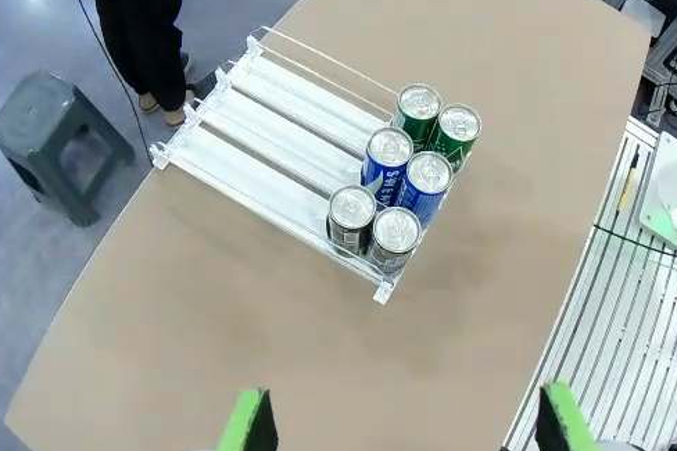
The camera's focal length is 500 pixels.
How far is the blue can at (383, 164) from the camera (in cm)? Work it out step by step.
True span ≈ 4.7 cm
Edge pixels: (366, 159), (405, 172)
Span in pixels = √((405 - 366)² + (172 - 159)²) = 41 px
Depth = focal length × true span / span in pixels = 500 × 4.7 / 41 = 57.3 cm
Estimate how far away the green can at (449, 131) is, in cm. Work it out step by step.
True span ≈ 4.6 cm
Edge pixels: (438, 125), (472, 144)
Span in pixels = √((472 - 438)² + (144 - 125)²) = 39 px
Depth = focal length × true span / span in pixels = 500 × 4.6 / 39 = 59.0 cm
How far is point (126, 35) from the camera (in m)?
1.19
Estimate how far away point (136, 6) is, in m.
1.03
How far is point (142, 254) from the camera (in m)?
0.60
